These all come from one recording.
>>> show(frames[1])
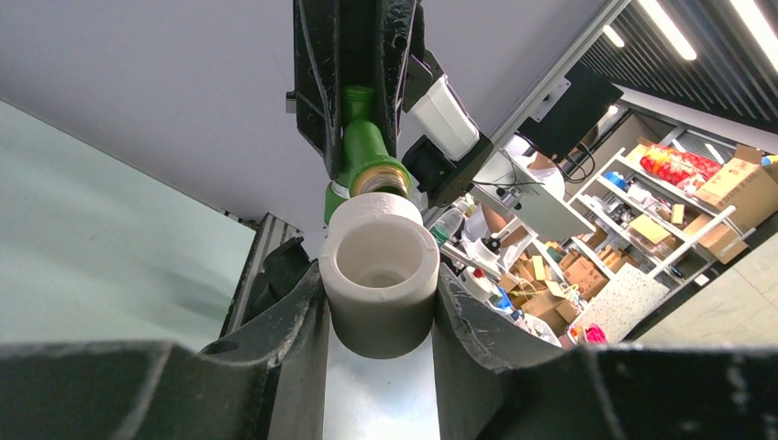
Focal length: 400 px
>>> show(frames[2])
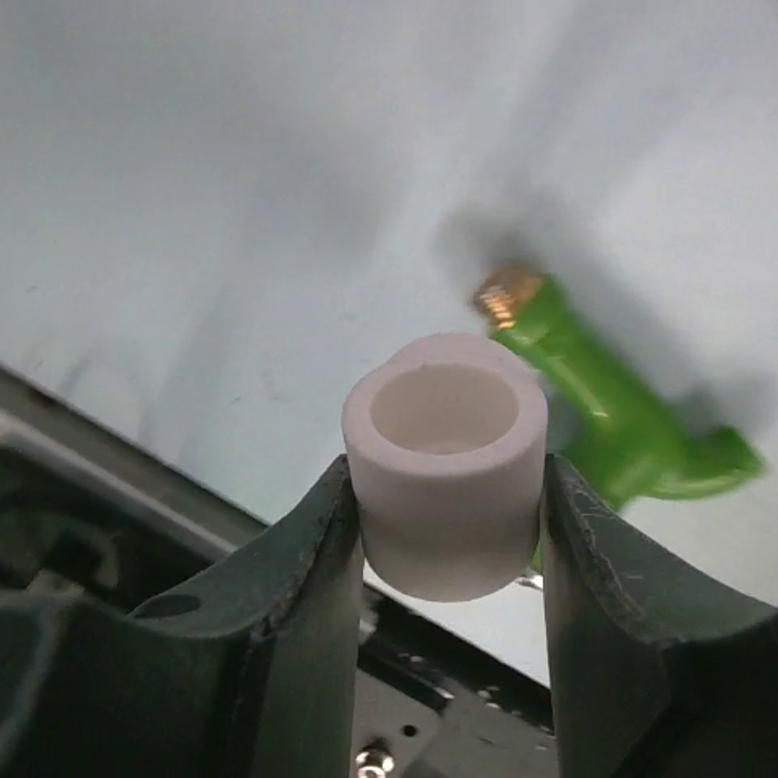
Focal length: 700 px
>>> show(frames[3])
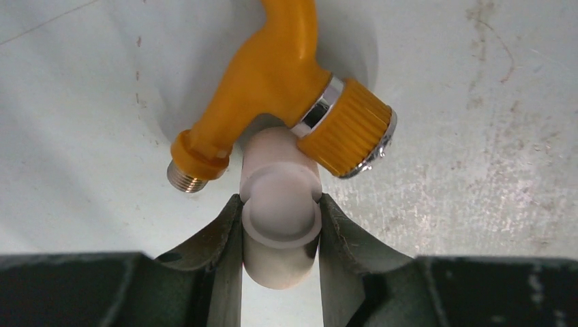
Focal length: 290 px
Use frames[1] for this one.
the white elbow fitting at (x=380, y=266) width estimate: 0.031 m
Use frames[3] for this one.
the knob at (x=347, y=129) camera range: 0.111 m
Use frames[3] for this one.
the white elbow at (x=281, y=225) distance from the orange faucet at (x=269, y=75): 0.056 m
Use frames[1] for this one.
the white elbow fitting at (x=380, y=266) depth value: 0.122 m
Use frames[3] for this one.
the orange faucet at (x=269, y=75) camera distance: 0.109 m
